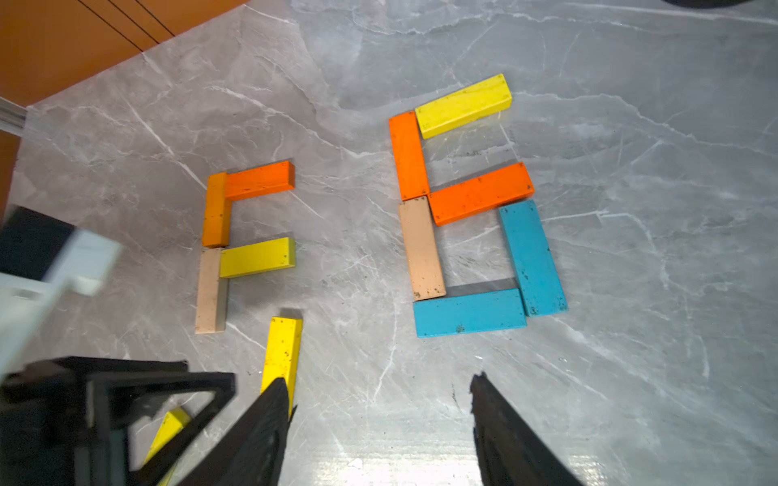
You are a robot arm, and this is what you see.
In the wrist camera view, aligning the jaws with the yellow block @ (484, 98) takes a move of 10.1 cm to the right and 8.2 cm up.
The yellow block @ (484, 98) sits 27.2 cm from the camera.
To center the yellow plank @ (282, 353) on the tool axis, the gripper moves 10.2 cm to the left and 13.3 cm down.
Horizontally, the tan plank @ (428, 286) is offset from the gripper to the right.
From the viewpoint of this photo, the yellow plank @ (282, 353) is 27.6 cm away.
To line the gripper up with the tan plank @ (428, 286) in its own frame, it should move 4.1 cm to the right and 6.0 cm down.
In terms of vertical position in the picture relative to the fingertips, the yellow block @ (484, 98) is further up.
